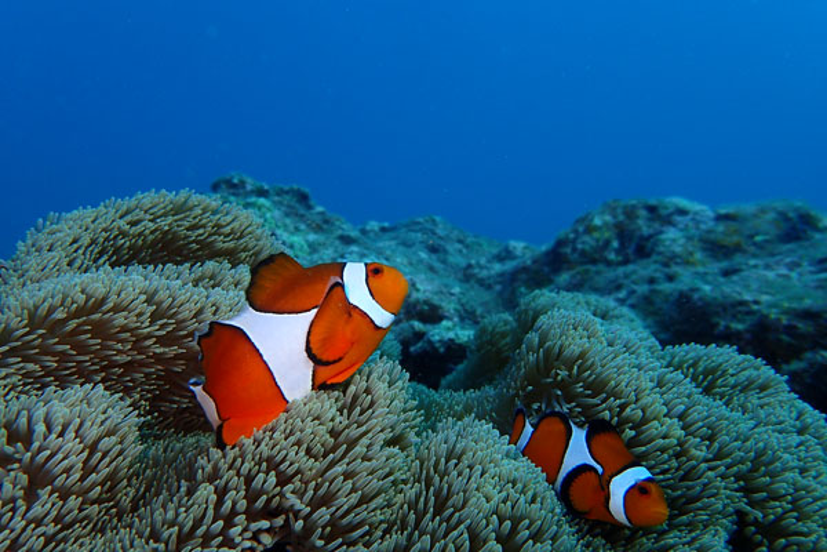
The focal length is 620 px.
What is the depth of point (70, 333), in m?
0.219
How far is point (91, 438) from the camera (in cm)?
18.4
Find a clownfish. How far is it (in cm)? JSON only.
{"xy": [291, 338], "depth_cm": 19.2}
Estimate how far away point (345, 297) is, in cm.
19.1
